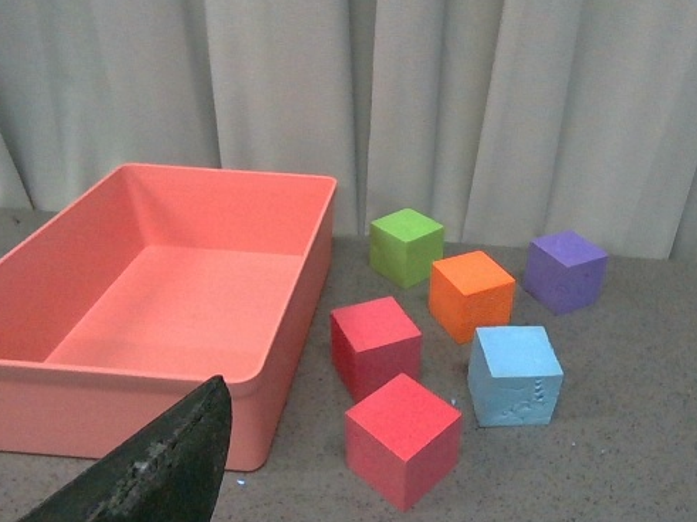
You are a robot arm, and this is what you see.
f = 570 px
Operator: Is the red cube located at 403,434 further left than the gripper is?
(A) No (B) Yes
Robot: (B)
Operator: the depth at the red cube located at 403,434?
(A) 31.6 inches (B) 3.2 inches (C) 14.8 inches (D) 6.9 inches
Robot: (C)
